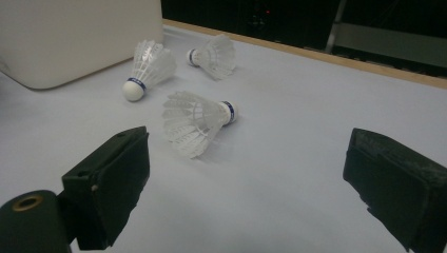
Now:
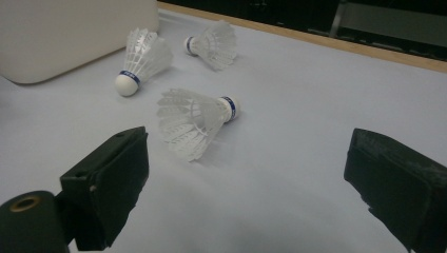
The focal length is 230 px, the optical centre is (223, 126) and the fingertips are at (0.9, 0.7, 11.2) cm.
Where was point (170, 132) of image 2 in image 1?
[174, 132]
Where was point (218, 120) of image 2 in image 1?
[218, 122]
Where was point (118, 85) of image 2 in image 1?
[126, 91]
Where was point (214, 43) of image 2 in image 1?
[215, 55]
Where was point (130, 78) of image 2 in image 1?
[137, 84]
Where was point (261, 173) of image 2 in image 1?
[258, 170]
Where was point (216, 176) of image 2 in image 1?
[216, 172]
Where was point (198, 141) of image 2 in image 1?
[199, 141]
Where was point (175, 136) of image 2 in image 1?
[178, 136]
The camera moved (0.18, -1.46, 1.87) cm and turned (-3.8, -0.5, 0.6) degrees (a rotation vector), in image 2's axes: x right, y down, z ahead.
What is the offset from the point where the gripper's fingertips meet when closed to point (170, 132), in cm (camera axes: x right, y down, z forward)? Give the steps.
Match in image 1: (174, 132)
Lens distortion: small
Corrected for the turn = (174, 132) rotated by (3.8, 0.5, -0.6) degrees = (176, 117)
Disparity in y = 117 - 132 = -15 px
Pixels from centre = 117 - 126 = -9 px
Depth = (focal length * move down - pixels from centre * move ahead) / disparity = (230 * (-1.46) - (-9) * 1.87) / (-15) = (-335.8 - (-16.83)) / (-15) = -318.97 / (-15) = 21.3 cm
Right of the camera = (x - centre x) * depth / focal length = (170 - 223) * 21.3 / 230 = -4.9 cm
Down from the camera = (y - centre y) * depth / focal length = (132 - 126) * 21.3 / 230 = 0.6 cm
Offset = (right, down, depth) - fingertips = (-4.9, 0.6, 21.3) - (0.9, 0.7, 11.2) = (-5.8, -0.1, 10.1) cm
If I closed now, would that point be between the fingertips? no
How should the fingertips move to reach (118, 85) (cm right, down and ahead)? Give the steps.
Match in image 1: (126, 91)
Lens distortion: small
Corrected for the turn = (126, 91) rotated by (3.8, 0.5, -0.6) degrees = (127, 76)
Disparity in x = 127 - 118 = 9 px, too small to triangulate
Depth ~ 26.3 cm
Right of the camera = (x - centre x) * depth / focal length = (118 - 223) * 26.3 / 230 = -12.0 cm
Down from the camera = (y - centre y) * depth / focal length = (85 - 126) * 26.3 / 230 = -4.7 cm
Offset = (right, down, depth) - fingertips = (-12.0, -4.7, 26.3) - (0.9, 0.7, 11.2) = (-12.9, -5.4, 15.1) cm
If I closed now, would that point be between the fingertips? no
